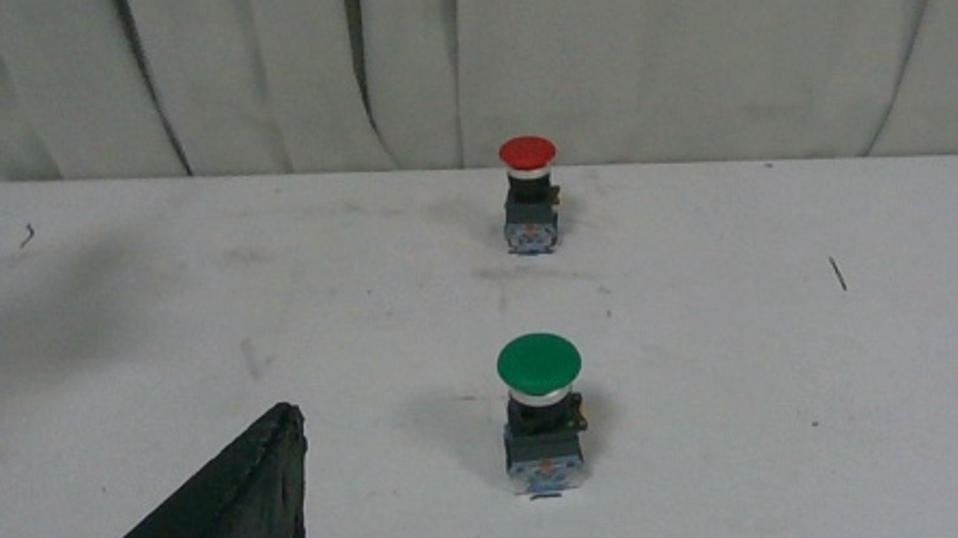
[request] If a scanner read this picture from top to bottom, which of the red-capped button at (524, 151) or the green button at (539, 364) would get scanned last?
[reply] the green button
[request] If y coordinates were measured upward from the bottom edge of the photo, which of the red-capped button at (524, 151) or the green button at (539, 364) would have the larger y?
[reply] the red-capped button
